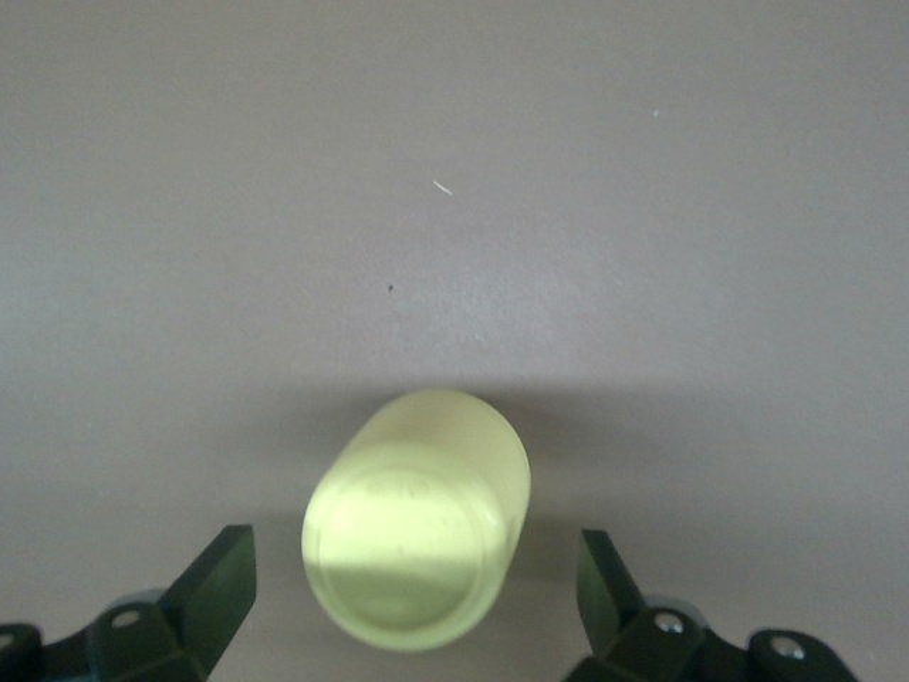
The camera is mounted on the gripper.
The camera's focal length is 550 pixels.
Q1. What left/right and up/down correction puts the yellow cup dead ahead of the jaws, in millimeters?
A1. 0 left / 18 up

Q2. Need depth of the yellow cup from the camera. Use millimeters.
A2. 142

